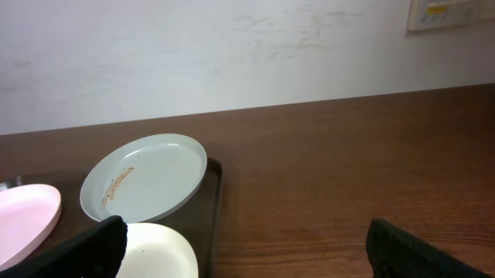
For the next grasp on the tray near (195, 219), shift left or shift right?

My answer: left.

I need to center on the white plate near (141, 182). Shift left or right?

Confirmed: left.

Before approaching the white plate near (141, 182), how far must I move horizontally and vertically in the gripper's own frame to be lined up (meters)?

You'd move 0.165 meters to the left and 0.157 meters down.

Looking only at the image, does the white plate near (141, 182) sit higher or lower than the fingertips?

In the image, the white plate near (141, 182) appears higher than the fingertips.

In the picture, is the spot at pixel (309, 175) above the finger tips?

Yes.

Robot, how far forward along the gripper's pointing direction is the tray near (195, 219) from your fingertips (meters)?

Something like 0.180 meters.

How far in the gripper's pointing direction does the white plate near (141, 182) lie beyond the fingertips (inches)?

Approx. 10.2 inches.

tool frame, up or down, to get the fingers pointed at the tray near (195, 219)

For pointing at the tray near (195, 219), the required vertical shift in the gripper's own frame is down.

